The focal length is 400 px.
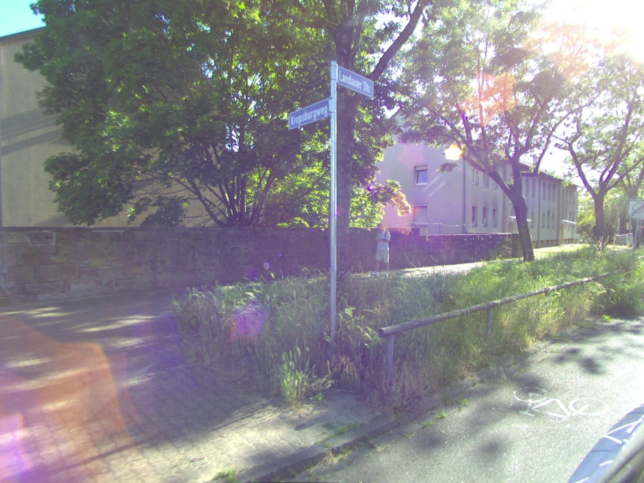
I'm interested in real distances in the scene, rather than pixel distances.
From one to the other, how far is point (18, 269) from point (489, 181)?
29.3 m

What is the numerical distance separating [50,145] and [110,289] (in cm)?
901

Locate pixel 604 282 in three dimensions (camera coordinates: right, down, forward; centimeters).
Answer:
(590, 82, 881)

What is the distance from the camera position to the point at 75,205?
9822 mm

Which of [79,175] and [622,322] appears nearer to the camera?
[622,322]

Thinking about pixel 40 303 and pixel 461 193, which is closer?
pixel 40 303

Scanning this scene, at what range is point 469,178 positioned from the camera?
26825mm

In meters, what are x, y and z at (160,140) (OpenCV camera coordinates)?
(-3.48, -2.09, 8.39)

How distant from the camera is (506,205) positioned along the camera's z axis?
3217cm

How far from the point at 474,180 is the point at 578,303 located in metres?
21.0

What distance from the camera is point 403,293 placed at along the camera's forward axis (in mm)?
5880

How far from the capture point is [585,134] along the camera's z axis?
22825mm

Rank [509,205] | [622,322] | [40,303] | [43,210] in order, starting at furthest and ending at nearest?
[509,205] > [43,210] > [622,322] > [40,303]

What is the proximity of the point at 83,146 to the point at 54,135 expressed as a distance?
6.03 meters

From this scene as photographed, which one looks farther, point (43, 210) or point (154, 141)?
point (43, 210)

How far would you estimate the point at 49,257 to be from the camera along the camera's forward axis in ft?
24.3

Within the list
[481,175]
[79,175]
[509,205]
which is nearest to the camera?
[79,175]

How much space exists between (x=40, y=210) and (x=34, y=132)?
266 cm

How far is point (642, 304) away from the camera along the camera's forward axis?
8.55 metres

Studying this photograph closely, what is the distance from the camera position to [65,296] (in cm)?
763

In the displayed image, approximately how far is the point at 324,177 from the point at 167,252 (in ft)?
30.4

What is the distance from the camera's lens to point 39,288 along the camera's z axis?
7.29 m

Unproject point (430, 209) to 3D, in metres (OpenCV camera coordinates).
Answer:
(7.38, -2.10, 27.89)
